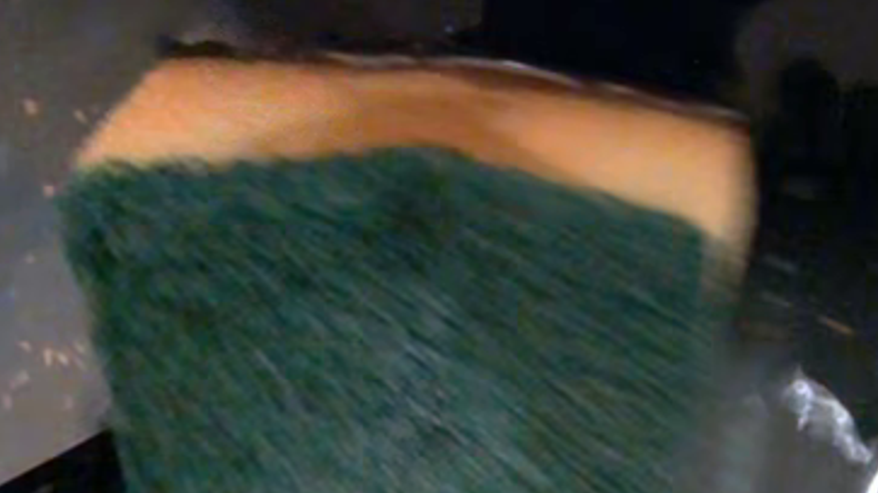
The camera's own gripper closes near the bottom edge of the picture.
What depth does the camera see the green scouring sponge at (407, 329) at (cm)?
Answer: Somewhere near 6.9 centimeters.
How far must the arm move sideways so the gripper is aligned with the green scouring sponge at (407, 329) (cm)?
Answer: That's 0.9 centimeters to the left.
